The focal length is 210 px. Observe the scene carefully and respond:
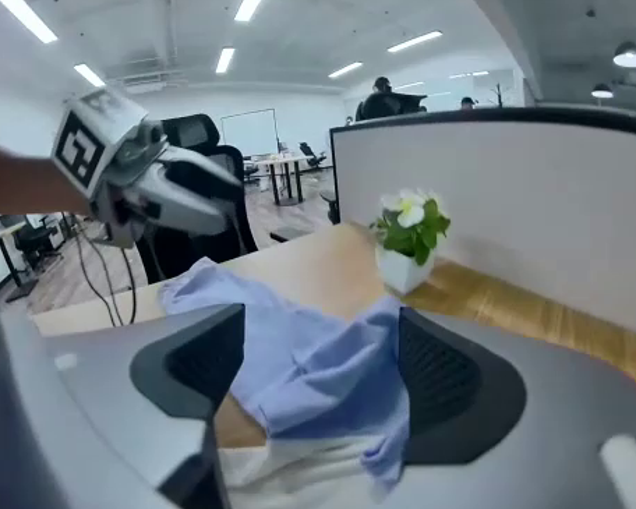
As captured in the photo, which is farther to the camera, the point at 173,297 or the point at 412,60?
the point at 412,60

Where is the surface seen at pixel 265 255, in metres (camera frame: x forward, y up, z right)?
(0.435, -0.005, -0.108)

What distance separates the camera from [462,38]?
2284 millimetres

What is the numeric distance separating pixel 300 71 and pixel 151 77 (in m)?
3.936

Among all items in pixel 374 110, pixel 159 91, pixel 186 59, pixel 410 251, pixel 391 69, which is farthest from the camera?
pixel 391 69

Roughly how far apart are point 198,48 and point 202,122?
4.683 meters

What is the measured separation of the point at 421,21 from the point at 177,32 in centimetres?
487.6

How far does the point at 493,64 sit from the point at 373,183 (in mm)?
4902

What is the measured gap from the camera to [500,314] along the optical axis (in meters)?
0.227

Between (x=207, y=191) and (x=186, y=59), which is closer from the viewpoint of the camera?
(x=207, y=191)

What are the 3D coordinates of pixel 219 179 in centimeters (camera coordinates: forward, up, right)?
(21.6, 8.2, -11.3)

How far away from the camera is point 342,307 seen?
29.0 centimetres

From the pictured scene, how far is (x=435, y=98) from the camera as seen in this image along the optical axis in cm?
350.6

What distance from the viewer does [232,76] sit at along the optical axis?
394.2cm

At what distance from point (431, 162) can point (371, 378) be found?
1.048 feet

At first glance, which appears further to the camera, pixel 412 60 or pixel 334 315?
pixel 412 60

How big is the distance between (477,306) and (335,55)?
21.862 feet

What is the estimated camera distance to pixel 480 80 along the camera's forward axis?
2573 mm

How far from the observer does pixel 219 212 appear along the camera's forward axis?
0.612 feet

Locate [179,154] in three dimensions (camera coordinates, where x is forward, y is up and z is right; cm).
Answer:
(20.1, 10.9, -16.4)

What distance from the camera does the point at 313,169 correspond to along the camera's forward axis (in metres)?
5.783

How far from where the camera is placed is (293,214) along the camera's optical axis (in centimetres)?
294.1

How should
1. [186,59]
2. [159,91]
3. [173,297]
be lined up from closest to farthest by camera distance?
[173,297], [186,59], [159,91]
